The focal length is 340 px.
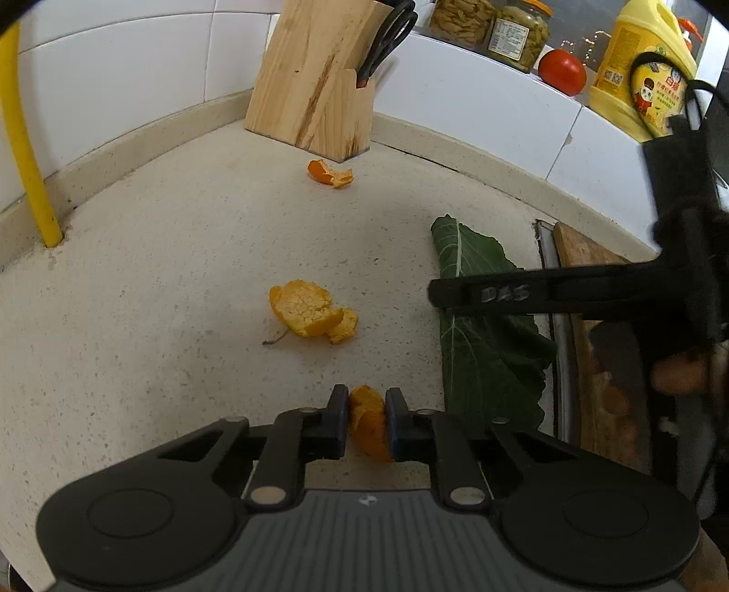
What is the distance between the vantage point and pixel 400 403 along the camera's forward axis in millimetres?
119

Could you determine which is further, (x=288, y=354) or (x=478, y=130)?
(x=478, y=130)

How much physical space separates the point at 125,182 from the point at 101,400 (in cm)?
23.6

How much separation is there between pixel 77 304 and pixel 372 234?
229 millimetres

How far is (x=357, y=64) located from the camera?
0.924ft

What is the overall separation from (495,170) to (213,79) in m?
0.387

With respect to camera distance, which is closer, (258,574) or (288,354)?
(258,574)

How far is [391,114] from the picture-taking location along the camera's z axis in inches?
15.82

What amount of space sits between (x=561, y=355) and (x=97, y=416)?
29.6 centimetres

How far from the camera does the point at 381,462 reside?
0.501 ft

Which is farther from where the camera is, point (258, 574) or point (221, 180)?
point (221, 180)

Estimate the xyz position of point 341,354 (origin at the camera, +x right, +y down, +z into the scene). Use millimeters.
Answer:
(-14, 21, 189)

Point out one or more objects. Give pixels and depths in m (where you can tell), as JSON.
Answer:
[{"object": "larger peel", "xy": [310, 314], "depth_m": 0.184}, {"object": "yellow bottle", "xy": [638, 78]}, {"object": "yellow pipe", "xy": [28, 150]}, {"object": "wooden knife block", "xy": [315, 78], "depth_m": 0.292}, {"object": "speckled counter", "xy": [160, 296], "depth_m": 0.183}, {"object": "tomato", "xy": [562, 72], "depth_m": 0.295}]

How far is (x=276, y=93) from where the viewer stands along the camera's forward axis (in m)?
0.321

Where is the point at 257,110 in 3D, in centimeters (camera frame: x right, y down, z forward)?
(-13.4, -25.2, 34.7)

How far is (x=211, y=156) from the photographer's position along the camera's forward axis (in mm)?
310

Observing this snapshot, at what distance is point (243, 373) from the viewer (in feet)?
0.547

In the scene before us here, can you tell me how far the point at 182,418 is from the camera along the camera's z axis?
142mm
